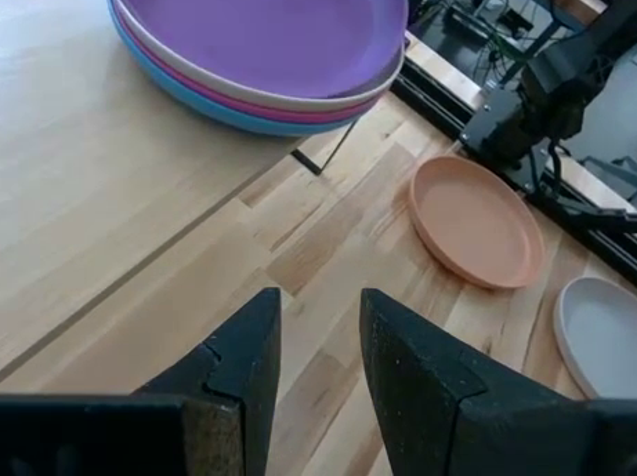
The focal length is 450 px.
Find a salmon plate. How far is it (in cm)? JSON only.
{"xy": [477, 220], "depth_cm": 57.0}
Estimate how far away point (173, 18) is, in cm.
28.9
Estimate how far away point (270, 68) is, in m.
0.295
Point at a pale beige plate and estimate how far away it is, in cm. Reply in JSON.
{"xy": [629, 340], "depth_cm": 54.9}
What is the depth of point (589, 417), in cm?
3.9
